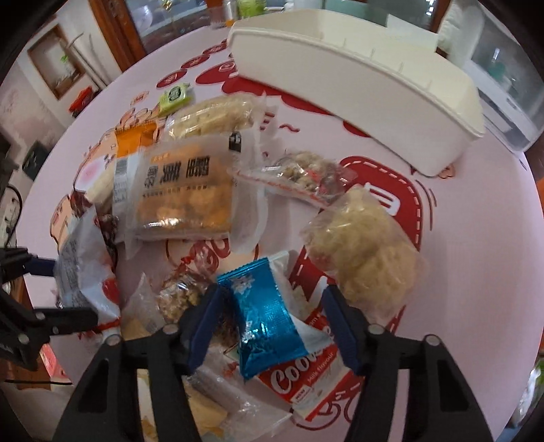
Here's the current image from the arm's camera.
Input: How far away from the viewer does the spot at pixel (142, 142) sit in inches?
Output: 6.5 inches
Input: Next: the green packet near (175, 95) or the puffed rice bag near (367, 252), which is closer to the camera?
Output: The puffed rice bag
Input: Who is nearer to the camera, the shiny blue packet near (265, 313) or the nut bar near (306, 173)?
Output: The shiny blue packet
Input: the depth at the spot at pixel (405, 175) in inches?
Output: 6.7 inches
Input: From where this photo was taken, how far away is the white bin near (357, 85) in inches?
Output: 5.5 inches
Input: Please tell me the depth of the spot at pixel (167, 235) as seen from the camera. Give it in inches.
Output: 5.1 inches
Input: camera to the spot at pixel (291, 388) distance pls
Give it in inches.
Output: 4.0 inches
